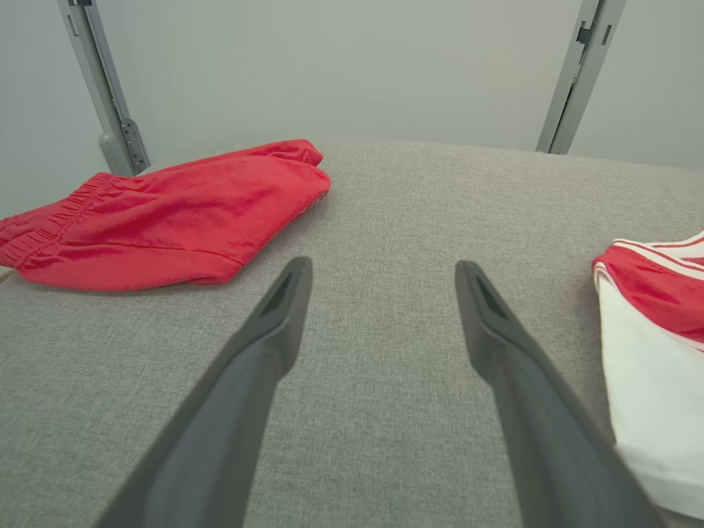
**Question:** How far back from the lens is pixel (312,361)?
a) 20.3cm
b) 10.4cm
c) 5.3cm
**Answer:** a

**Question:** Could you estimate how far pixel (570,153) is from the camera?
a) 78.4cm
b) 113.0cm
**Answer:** a

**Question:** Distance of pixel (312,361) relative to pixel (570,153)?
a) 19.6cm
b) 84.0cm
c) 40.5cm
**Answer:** b

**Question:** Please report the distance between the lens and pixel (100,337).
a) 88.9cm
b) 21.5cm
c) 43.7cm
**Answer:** b

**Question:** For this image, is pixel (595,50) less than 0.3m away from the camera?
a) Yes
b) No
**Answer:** b

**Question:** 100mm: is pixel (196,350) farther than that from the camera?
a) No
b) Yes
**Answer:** b

